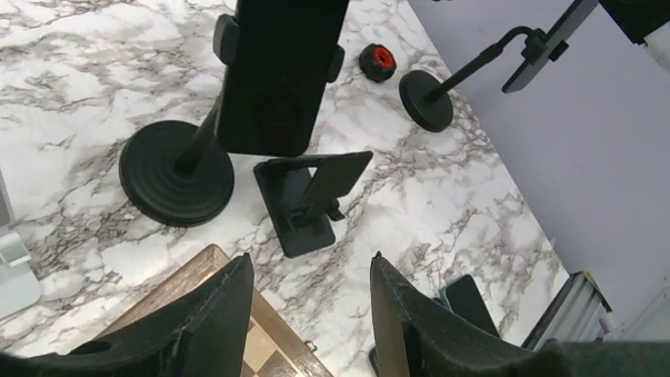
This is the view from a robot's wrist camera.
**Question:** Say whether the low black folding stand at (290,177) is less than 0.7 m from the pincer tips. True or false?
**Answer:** True.

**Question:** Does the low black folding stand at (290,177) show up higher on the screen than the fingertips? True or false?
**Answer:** True.

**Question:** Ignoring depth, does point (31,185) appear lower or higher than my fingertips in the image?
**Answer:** Higher.

